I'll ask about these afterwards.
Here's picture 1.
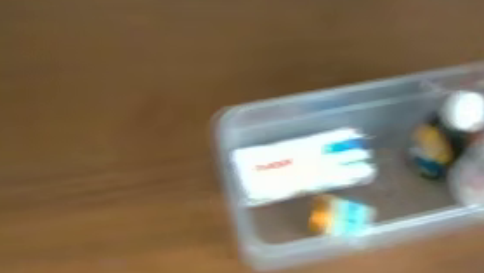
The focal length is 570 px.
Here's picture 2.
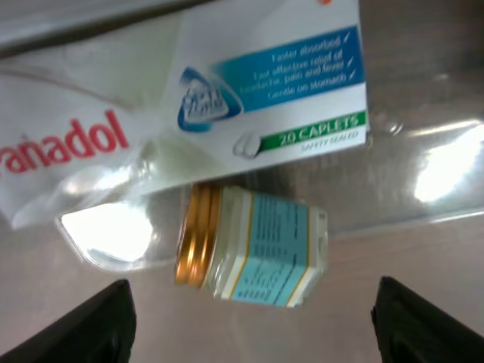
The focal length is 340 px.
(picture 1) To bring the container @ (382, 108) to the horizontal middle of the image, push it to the left.
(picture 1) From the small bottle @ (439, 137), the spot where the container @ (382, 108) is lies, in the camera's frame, 2 inches left, 1 inch up and 1 inch forward.
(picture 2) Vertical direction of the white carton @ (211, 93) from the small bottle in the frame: up
